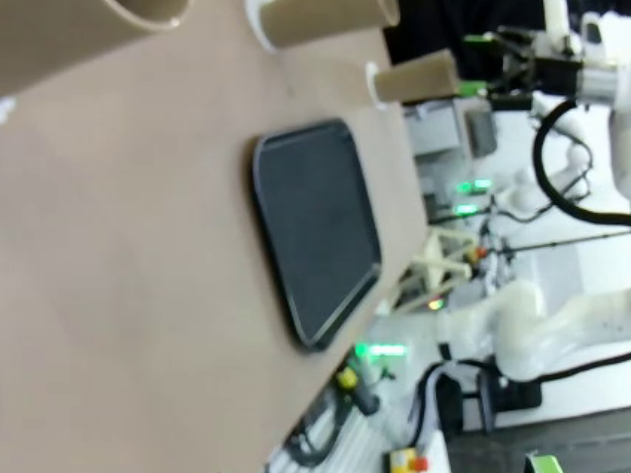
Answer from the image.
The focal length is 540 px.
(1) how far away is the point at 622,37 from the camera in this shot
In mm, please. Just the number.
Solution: 3423
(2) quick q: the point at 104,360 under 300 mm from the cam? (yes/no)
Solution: no
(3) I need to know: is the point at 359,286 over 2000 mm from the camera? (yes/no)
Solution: no
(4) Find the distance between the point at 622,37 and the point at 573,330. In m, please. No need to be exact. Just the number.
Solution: 3.49
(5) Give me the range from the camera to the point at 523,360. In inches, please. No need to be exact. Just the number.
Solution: 39
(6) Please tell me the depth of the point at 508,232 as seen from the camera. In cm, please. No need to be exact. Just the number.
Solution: 296
